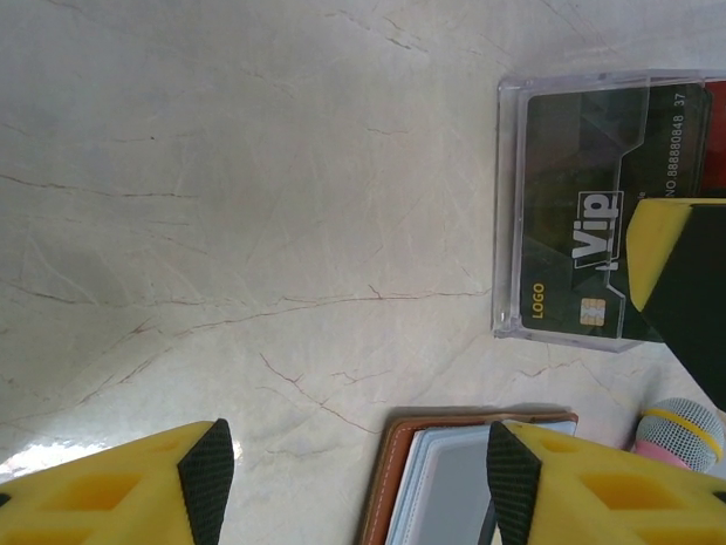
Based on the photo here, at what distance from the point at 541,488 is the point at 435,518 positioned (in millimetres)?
128

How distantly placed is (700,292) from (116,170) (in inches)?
5.92

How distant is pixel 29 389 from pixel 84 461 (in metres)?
0.037

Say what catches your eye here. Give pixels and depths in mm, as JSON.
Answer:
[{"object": "tabletop", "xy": [223, 165], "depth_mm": 113}, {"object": "microphone", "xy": [682, 429], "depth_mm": 322}, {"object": "card holder", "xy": [384, 491], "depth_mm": 166}]

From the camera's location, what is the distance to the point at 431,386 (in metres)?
0.183

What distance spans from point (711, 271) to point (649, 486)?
0.269ft

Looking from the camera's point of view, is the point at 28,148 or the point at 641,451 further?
the point at 641,451

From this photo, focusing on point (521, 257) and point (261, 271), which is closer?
point (261, 271)

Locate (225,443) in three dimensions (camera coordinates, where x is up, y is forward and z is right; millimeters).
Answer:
(-33, 89, -27)

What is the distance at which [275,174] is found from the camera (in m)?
0.122

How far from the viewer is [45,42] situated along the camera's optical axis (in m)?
0.086

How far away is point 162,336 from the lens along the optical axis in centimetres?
11.1

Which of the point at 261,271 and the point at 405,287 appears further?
the point at 405,287

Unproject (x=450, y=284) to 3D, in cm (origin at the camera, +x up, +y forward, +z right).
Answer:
(-0.5, 17.8, 3.4)

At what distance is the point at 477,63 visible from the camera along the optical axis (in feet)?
0.539

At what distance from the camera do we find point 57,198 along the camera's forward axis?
0.303 feet

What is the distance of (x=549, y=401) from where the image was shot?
0.253 m

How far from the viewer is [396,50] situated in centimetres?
14.0
